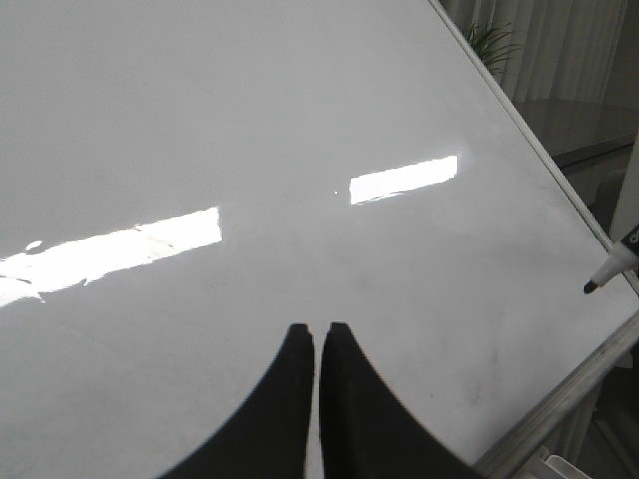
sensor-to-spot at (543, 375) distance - 39.3cm
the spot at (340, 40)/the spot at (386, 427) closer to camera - the spot at (386, 427)
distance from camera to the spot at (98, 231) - 26.7cm
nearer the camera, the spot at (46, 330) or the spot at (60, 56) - the spot at (46, 330)
